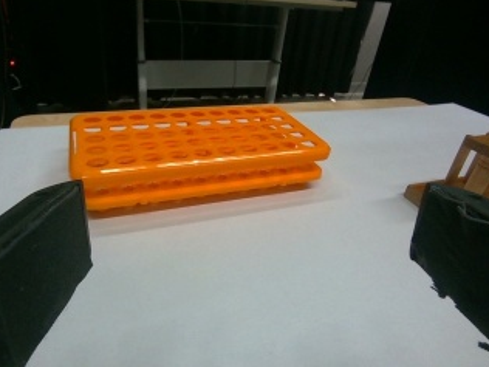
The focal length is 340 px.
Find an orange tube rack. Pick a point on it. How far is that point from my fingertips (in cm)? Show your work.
Where the fingertips would meet: pixel (249, 201), depth: about 11.2 cm
Orange tube rack: pixel (195, 154), depth: about 30.6 cm
Forward = object depth - fingertip depth = 30.6 - 11.2 = 19.4 cm
Right of the fingertips: about -3.0 cm
Down from the fingertips: about -3.1 cm
Total distance = sqrt(forward^2 + right^2 + down^2) = sqrt(19.4^2 + (-3.0)^2 + (-3.1)^2) = 19.9 cm
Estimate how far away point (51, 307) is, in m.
0.07
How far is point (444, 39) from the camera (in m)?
1.27
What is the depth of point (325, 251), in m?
0.28
